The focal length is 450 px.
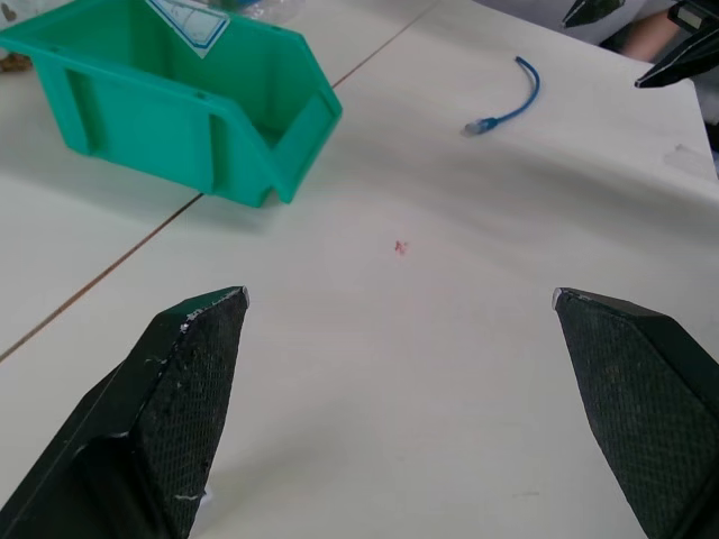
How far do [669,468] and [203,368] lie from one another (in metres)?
0.074

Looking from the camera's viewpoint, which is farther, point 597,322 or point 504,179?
point 504,179

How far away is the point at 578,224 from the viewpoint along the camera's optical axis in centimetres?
35.5

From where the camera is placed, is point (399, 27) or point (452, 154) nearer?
point (452, 154)

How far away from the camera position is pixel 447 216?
0.327 metres

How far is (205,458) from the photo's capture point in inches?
2.97

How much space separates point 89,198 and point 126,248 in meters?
0.050

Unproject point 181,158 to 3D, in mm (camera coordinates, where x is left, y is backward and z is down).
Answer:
(111, -275, -70)

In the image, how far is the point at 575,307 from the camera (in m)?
0.093

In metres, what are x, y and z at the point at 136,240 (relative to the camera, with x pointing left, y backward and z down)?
(0.132, -0.260, -0.018)

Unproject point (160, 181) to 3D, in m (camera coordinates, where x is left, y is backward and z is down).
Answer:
(0.133, -0.294, -0.060)

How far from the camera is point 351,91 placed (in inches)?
16.50

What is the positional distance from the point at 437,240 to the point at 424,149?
0.109 meters

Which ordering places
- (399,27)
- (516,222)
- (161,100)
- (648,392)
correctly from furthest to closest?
(399,27)
(516,222)
(161,100)
(648,392)

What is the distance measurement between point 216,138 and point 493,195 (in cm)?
21.5

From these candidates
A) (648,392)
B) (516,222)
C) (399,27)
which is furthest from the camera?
(399,27)

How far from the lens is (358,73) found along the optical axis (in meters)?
0.448

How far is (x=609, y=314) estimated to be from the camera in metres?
0.081

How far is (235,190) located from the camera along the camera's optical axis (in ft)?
0.940

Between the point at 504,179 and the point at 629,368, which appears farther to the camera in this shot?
the point at 504,179

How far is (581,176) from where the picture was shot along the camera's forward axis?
40.5cm

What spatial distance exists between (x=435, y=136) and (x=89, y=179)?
10.80 inches
